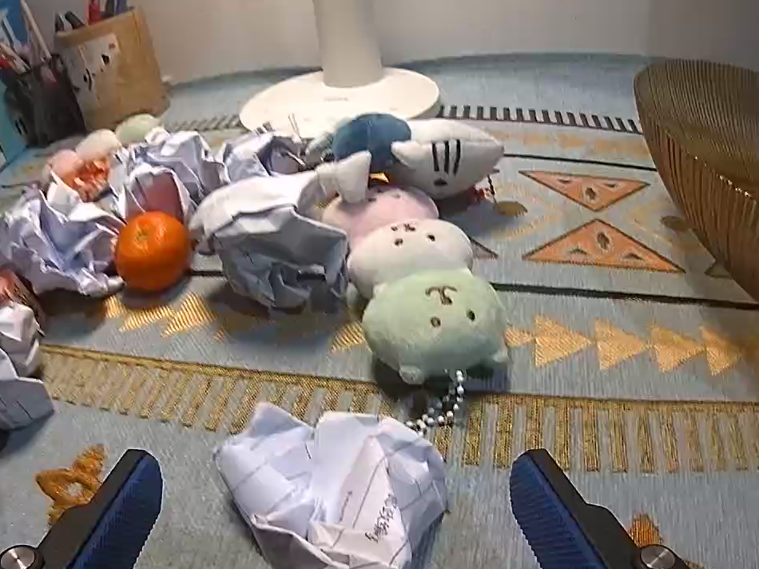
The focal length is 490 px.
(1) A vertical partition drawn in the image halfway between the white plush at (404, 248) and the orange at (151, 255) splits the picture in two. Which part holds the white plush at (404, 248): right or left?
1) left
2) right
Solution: 2
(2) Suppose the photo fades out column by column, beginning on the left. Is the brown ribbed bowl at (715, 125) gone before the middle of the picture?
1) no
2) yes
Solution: 1
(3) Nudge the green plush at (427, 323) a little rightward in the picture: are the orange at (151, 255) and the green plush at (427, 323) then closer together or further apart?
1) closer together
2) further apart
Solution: 2
